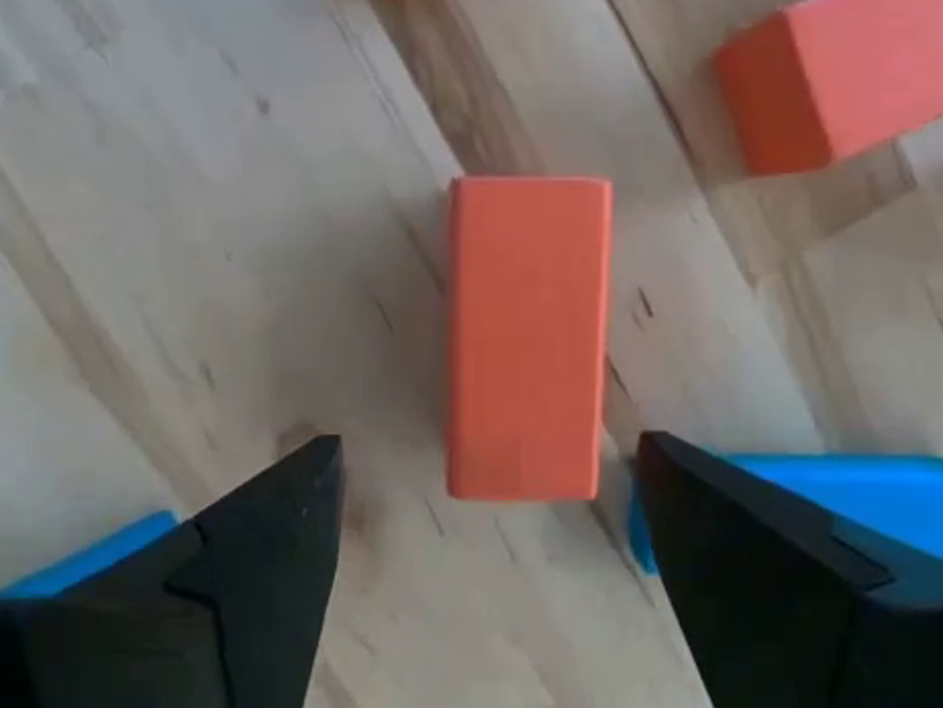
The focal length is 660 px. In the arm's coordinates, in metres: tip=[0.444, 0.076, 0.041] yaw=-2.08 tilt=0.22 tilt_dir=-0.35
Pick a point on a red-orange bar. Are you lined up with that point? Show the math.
Red-orange bar: at (527, 335)
Where the gripper would land: (493, 431)
Offset right in the image ≈ 0.006 m
Offset up in the image ≈ 0.018 m
Image right, in the arm's axes = (cos(yaw), sin(yaw)) = (cos(-2.08), sin(-2.08)) = (-0.487, -0.873)
Image up, in the arm's axes = (-sin(yaw), cos(yaw)) = (0.873, -0.487)
Move = offset right * image right + offset up * image up = 0.006 * (-0.487, -0.873) + 0.018 * (0.873, -0.487) = (0.013, -0.014) m
New position = tip + move = (0.444, 0.076) + (0.013, -0.014) = (0.457, 0.062) m
Distance to move = sqrt(0.013^2 + (-0.014)^2) = 0.019 m
Lined up (within 0.02 m)? 0.019 < 0.02, so yes
